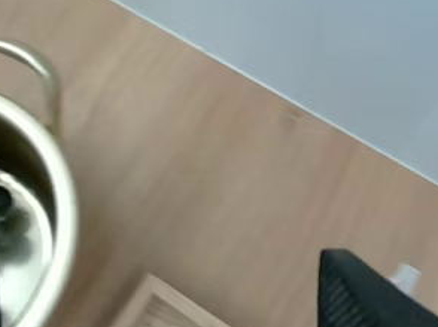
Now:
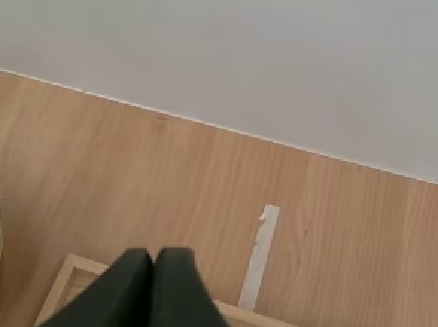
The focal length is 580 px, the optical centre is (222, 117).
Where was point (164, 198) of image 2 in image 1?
[277, 220]
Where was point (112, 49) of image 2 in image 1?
[261, 19]
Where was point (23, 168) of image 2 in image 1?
[113, 135]
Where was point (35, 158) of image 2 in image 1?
[129, 125]
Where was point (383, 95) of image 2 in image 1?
out of view
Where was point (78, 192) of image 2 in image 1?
[173, 184]
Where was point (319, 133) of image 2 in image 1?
out of view
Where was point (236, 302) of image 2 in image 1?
out of view
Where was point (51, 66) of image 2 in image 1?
[173, 12]
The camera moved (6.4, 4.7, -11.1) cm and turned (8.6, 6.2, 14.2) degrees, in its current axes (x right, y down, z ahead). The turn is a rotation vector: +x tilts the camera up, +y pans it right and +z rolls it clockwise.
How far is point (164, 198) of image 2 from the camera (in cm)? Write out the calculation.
Same point in image 1: (277, 220)
Lens distortion: small
With the camera's turn undone = (277, 220) rotated by (-8.6, -6.2, -14.2) degrees = (251, 301)
Shift in y = 301 − 198 = 103 px
Pixels from centre = 301 − 117 = 184 px
Depth = (focal length × move down − pixels from centre × move ahead) ÷ shift = (580 × 4.7 − 184 × (-11.1)) ÷ 103 = (2726 − (-2042.4)) ÷ 103 = 4768.4 ÷ 103 = 46.3 cm
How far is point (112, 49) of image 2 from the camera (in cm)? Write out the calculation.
Same point in image 1: (261, 19)
Lens distortion: small
With the camera's turn undone = (261, 19) rotated by (-8.6, -6.2, -14.2) degrees = (184, 107)
Shift in x = 184 − 112 = 72 px
Pixels from centre = 184 − 222 = -38 px
Depth = (focal length × move right − pixels from centre × move ahead) ÷ shift = (580 × 6.4 − (-38) × (-11.1)) ÷ 72 = (3712 − 421.8) ÷ 72 = 3290.2 ÷ 72 = 45.7 cm
